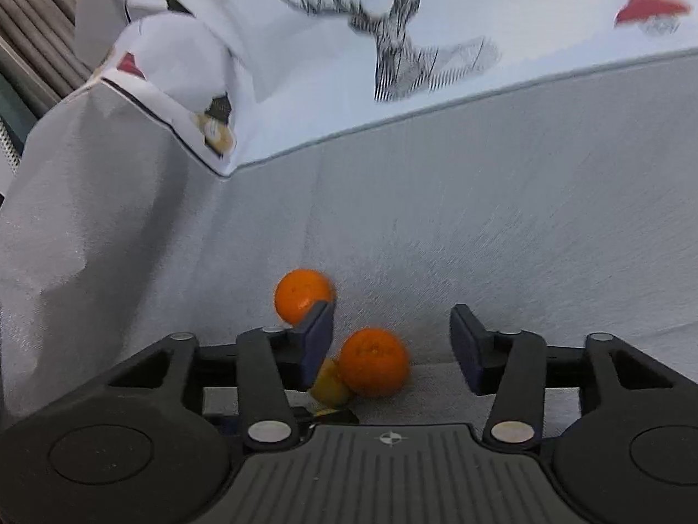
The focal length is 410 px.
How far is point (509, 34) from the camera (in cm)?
34.8
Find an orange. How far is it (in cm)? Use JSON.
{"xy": [373, 359], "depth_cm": 20.7}
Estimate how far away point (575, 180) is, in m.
0.24
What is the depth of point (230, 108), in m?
0.45
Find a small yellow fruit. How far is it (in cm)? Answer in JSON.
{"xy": [330, 389], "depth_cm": 21.3}
